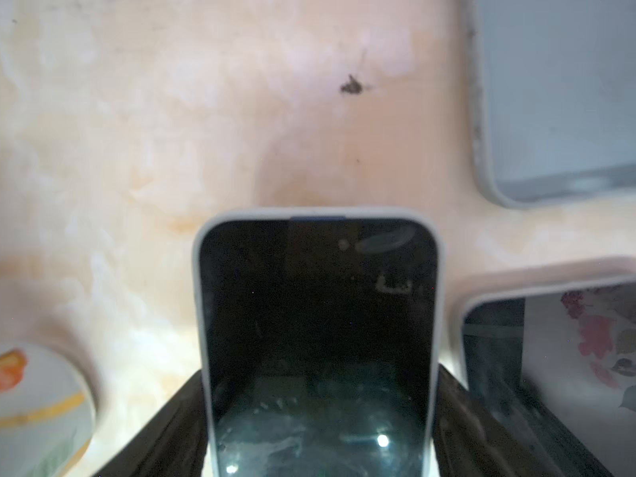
Input: Pixel (607, 328): more than 1.6 in from the lens or not?
Output: yep
Input: Straight-line distance, pixel (444, 75) to pixel (607, 328), in inches? No need to be exact.
Output: 4
Input: Where along the depth axis is pixel (492, 162), counting from the camera, in inches? No need to be exact.
Output: 4
Input: Please tell me the depth of pixel (574, 216) as seen from the camera. Report lengths in inches. No need to be exact.
Output: 4
Input: Estimate the distance from the camera to pixel (361, 169). Report lengths in inches. No need to be exact.
Output: 4
Input: What's the camera's distance to pixel (342, 148), in inches? No need to be exact.
Output: 4
Input: What's the camera's distance to pixel (340, 79), in inches? No need to be exact.
Output: 4
